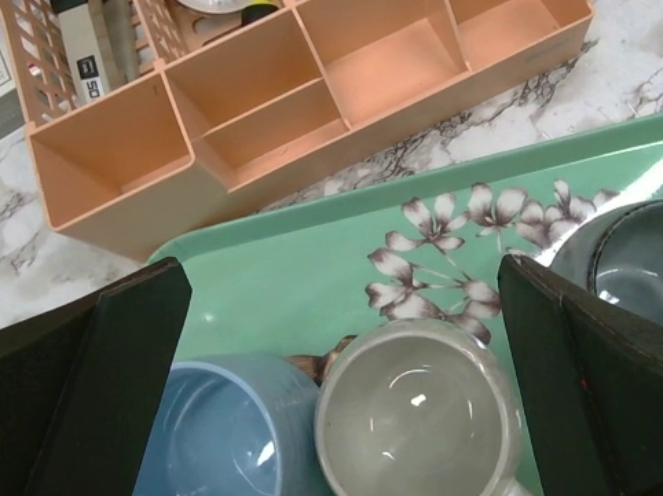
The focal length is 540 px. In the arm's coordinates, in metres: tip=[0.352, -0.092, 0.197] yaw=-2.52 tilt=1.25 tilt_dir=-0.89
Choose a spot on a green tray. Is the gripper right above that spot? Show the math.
Green tray: at (285, 280)
Spot straight below the gripper: (386, 322)
Offset right in the image ≈ -0.072 m
Offset up in the image ≈ 0.039 m
Image right, in the arm's axes = (cos(yaw), sin(yaw)) = (cos(-2.52), sin(-2.52)) = (-0.813, -0.582)
Image up, in the arm's axes = (-sin(yaw), cos(yaw)) = (0.582, -0.813)
Move = offset right * image right + offset up * image up = -0.072 * (-0.813, -0.582) + 0.039 * (0.582, -0.813) = (0.081, 0.010) m
Goal = tip + move = (0.352, -0.092) + (0.081, 0.010) = (0.433, -0.082) m
Distance to move = sqrt(0.081^2 + 0.010^2) = 0.082 m
Lined up (within 0.02 m)? 0.082 >= 0.02, so no
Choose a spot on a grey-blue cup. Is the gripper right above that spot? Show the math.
Grey-blue cup: at (230, 459)
Spot straight below the gripper: (386, 322)
Offset right in the image ≈ -0.100 m
Offset up in the image ≈ -0.062 m
Image right, in the arm's axes = (cos(yaw), sin(yaw)) = (cos(-2.52), sin(-2.52)) = (-0.813, -0.582)
Image up, in the arm's axes = (-sin(yaw), cos(yaw)) = (0.582, -0.813)
Move = offset right * image right + offset up * image up = -0.100 * (-0.813, -0.582) + (-0.062) * (0.582, -0.813) = (0.045, 0.109) m
Goal = tip + move = (0.352, -0.092) + (0.045, 0.109) = (0.397, 0.017) m
Distance to move = sqrt(0.045^2 + 0.109^2) = 0.118 m
Lined up (within 0.02 m)? 0.118 >= 0.02, so no
